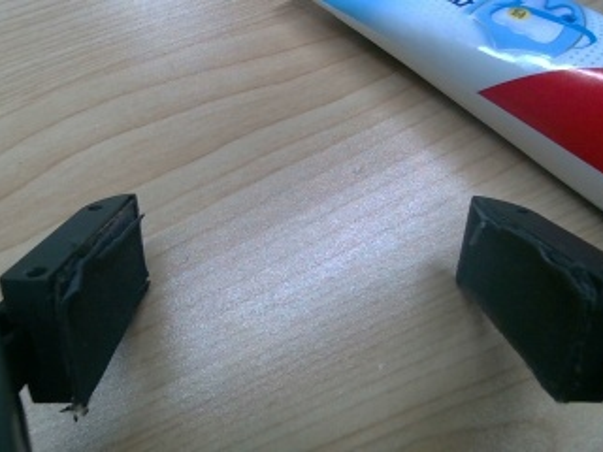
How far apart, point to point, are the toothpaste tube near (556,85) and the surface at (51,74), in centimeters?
14.6 centimeters
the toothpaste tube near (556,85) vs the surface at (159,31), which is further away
The surface at (159,31)
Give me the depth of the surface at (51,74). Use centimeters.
12.6 centimeters
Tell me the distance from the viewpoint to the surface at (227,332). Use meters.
0.098 meters
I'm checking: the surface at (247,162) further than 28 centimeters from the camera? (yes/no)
No
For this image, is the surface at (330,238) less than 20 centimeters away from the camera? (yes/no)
Yes
